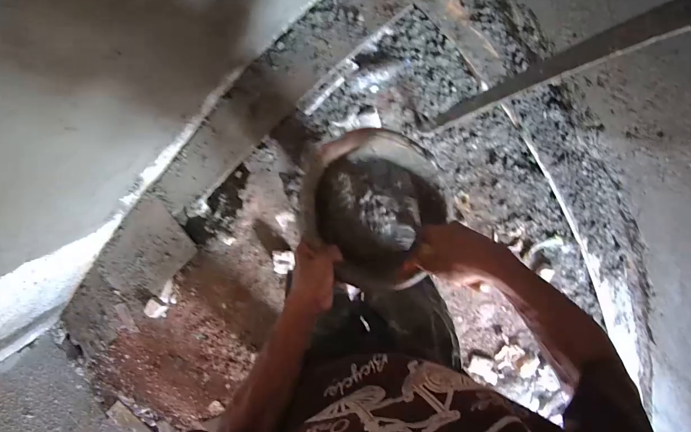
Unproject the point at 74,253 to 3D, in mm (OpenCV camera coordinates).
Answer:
(-1252, 161, 1239)

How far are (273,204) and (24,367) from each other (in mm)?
2190

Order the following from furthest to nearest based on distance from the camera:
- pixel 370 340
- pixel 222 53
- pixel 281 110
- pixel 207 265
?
pixel 207 265 > pixel 281 110 > pixel 222 53 > pixel 370 340

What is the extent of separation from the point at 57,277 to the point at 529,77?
1977 mm

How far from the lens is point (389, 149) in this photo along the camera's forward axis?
22.18 inches

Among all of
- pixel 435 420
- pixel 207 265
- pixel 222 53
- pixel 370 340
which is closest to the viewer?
pixel 435 420

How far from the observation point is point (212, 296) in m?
1.541

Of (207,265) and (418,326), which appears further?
(207,265)

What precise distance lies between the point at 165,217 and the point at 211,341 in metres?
0.670

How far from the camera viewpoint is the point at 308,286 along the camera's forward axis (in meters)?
0.448

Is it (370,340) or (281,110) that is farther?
(281,110)

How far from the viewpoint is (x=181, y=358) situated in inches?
62.07

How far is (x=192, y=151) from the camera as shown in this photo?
4.370 ft

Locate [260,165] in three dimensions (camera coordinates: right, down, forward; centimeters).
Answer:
(-33.5, -20.2, 133.1)

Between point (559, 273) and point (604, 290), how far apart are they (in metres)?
0.261

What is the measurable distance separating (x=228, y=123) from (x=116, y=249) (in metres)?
0.992

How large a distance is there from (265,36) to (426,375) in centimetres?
109.0

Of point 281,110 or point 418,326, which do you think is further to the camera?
point 281,110

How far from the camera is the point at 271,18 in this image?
0.905m

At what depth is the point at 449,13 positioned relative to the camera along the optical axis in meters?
0.974

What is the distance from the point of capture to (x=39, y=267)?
99.2 cm

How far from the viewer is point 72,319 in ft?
5.907

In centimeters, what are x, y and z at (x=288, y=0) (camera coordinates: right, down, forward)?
(-14.3, -63.0, 85.3)
